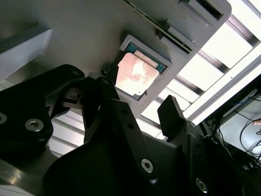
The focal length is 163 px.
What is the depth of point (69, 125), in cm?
25.5
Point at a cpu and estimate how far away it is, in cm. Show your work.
Pixel: (136, 73)
Endpoints: (118, 66), (148, 86)
Apparent span = √((148 − 118)² + (86 − 66)²) = 36 px
Real span ≈ 4.1 cm
Distance from the camera = focal length × real span / apparent span = 163 × 4.1 / 36 = 18.6 cm
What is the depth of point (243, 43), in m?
0.18
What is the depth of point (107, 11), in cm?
15.5
